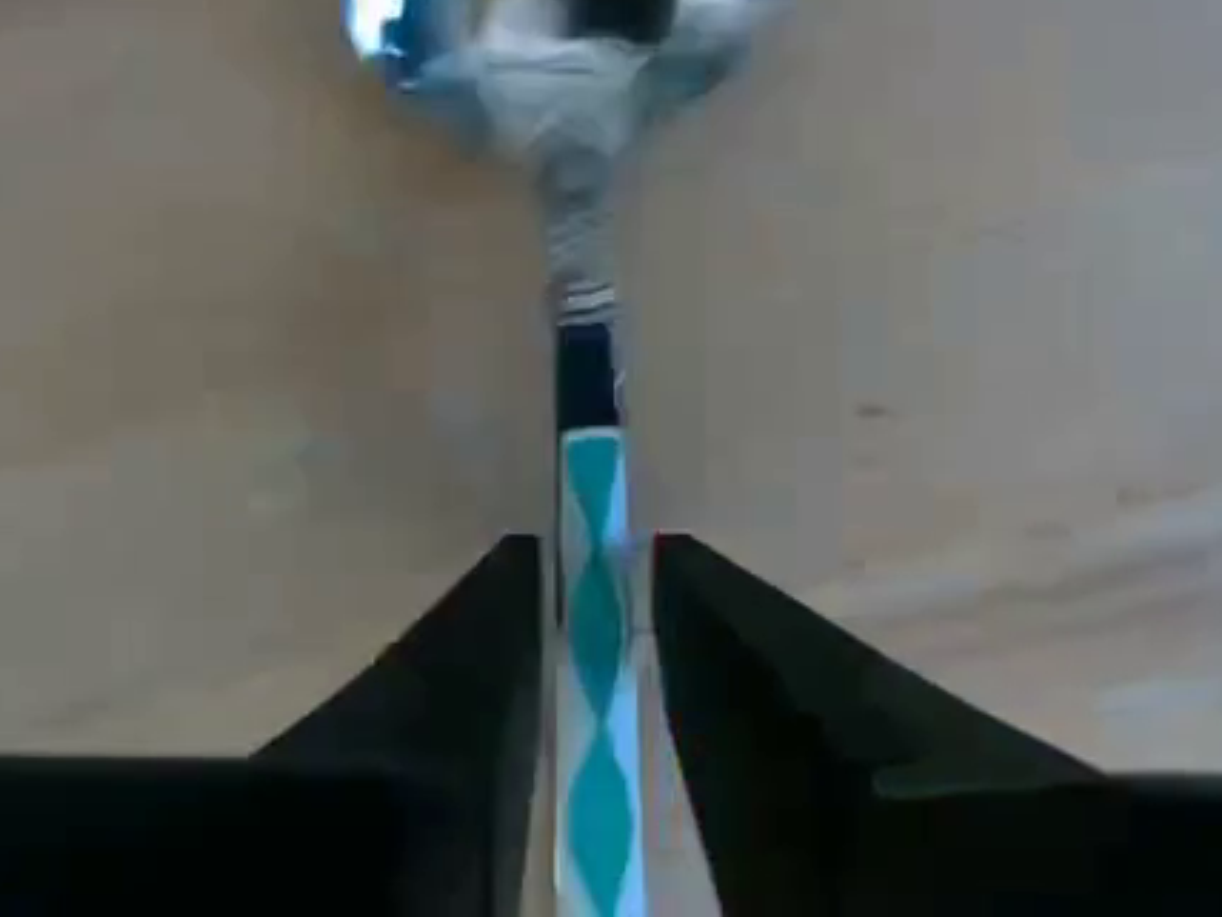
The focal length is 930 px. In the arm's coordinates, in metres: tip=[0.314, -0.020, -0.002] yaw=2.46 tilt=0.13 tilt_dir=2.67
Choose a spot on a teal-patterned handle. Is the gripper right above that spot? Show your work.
Teal-patterned handle: at (589, 607)
Where the gripper would land: (570, 573)
Error right in the picture: about 0.000 m
Error up in the picture: about 0.001 m
Picture right, in the arm's axes = (cos(yaw), sin(yaw)) = (cos(2.46), sin(2.46)) = (-0.777, 0.630)
Picture up, in the arm's axes = (-sin(yaw), cos(yaw)) = (-0.630, -0.777)
Move = error right * picture right + error up * picture up = 0.000 * (-0.777, 0.630) + 0.001 * (-0.630, -0.777) = (-0.001, -0.001) m
New position = tip + move = (0.314, -0.020) + (-0.001, -0.001) = (0.313, -0.021) m
Length of the move = sqrt((-0.001)^2 + (-0.001)^2) = 0.001 m
Lined up (within 0.02 m)? 0.001 < 0.02, so yes
